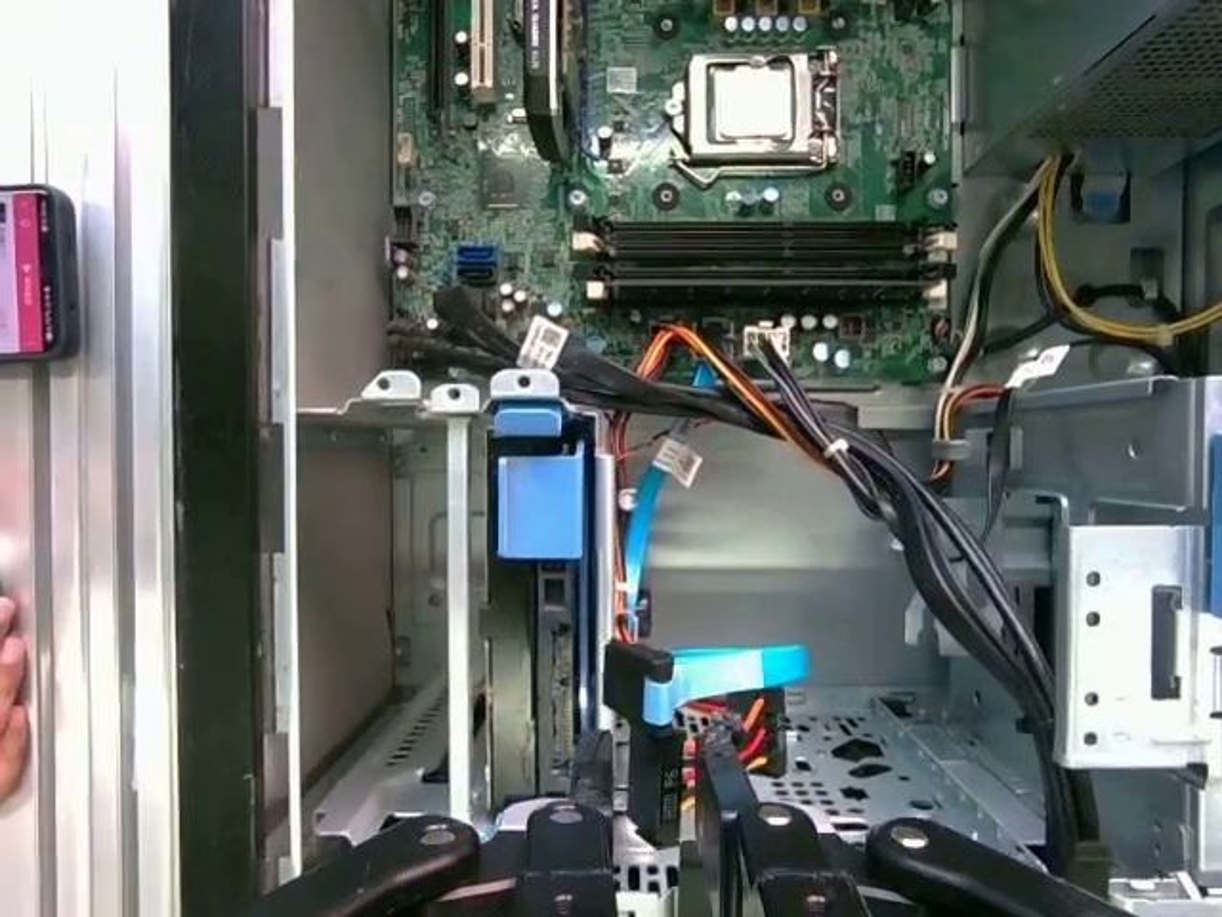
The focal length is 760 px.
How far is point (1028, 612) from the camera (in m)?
0.334
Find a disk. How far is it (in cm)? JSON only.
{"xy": [537, 505], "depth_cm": 19.4}
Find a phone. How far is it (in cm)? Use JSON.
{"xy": [29, 268], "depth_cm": 33.8}
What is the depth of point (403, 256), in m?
0.322
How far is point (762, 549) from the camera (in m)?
0.350
